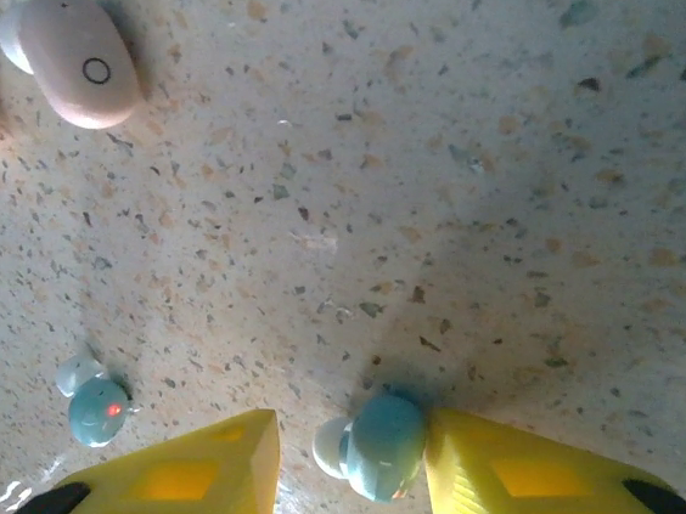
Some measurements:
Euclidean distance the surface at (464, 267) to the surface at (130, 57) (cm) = 7
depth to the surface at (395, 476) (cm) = 8
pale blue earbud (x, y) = (374, 447)
